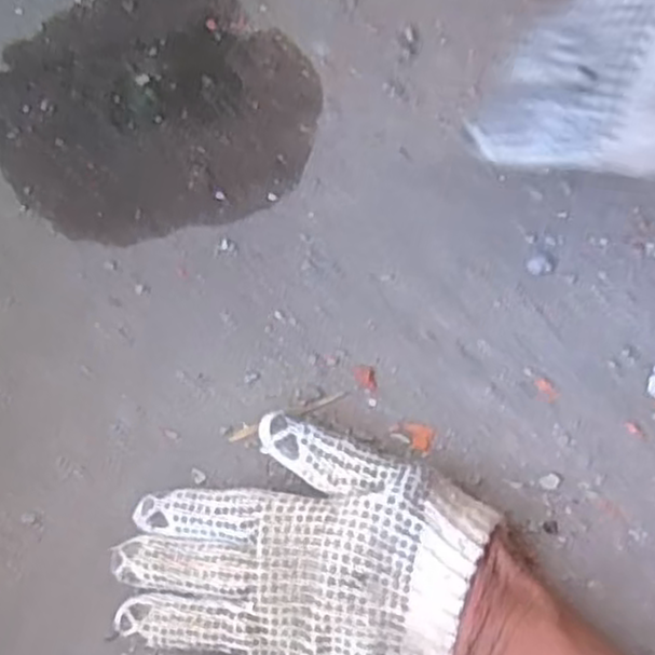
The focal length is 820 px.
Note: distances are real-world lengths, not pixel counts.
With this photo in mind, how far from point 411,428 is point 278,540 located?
0.295 ft

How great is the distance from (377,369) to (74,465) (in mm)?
153

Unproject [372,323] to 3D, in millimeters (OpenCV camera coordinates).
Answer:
(21, -1, 412)

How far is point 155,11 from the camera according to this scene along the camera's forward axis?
448 millimetres

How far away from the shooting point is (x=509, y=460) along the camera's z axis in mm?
398

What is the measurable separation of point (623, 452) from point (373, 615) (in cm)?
15.2

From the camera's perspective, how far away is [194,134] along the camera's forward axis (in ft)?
1.41

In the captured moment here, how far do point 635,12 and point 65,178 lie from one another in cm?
25.7

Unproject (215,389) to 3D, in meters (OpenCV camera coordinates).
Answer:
(-0.054, 0.030, 0.393)

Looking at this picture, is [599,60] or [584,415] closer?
[599,60]

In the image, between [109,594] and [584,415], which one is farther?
[584,415]

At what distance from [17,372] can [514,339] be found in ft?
0.79

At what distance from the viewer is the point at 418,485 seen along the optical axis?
1.151ft

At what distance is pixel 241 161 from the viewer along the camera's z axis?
0.43 meters

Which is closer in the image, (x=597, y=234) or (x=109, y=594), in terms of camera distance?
(x=109, y=594)

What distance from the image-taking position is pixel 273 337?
40.5 cm

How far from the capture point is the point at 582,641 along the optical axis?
0.31m

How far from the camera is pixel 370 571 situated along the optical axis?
332 millimetres

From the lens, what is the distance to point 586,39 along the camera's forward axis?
0.33 meters

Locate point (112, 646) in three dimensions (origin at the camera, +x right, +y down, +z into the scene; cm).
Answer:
(-9.7, 14.6, 35.2)
